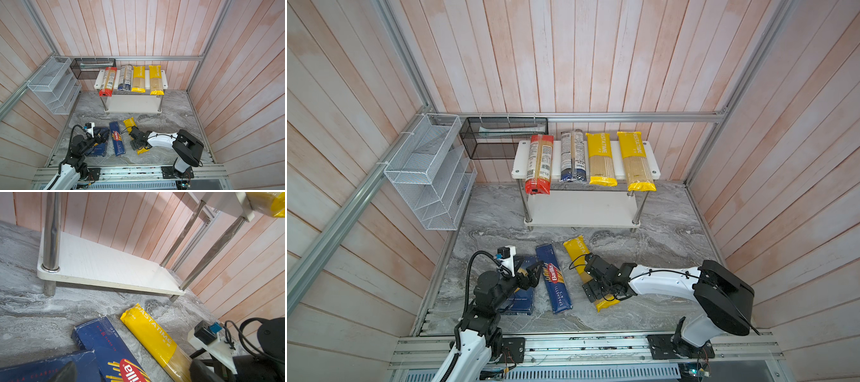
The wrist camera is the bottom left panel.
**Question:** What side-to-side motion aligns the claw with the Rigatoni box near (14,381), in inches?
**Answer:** Left: 4.3 inches.

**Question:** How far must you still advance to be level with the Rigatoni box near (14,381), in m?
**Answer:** 0.006 meters.

